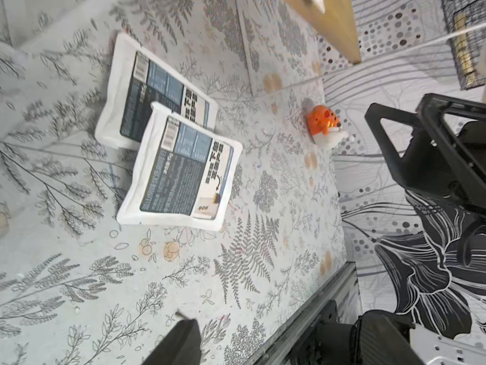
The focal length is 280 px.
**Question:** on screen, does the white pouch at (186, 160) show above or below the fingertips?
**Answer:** Above

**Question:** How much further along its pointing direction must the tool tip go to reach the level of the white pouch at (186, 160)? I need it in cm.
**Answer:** 17.9 cm

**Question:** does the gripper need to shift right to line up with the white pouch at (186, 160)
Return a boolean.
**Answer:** False

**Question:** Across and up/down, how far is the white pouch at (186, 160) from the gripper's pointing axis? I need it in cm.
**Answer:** Left: 8.4 cm; down: 2.6 cm

